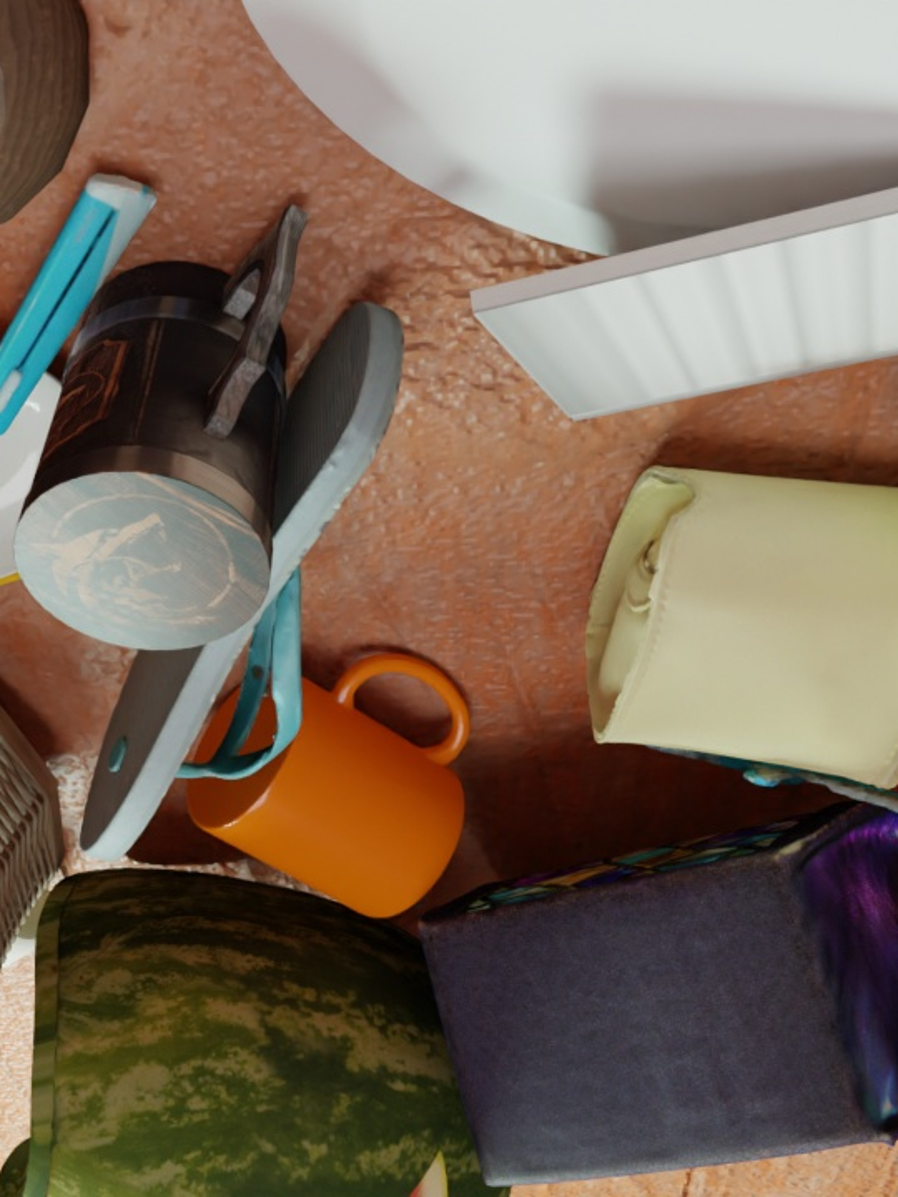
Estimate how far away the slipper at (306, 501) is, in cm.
57.9
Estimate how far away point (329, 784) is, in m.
0.627
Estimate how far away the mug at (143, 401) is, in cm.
49.3
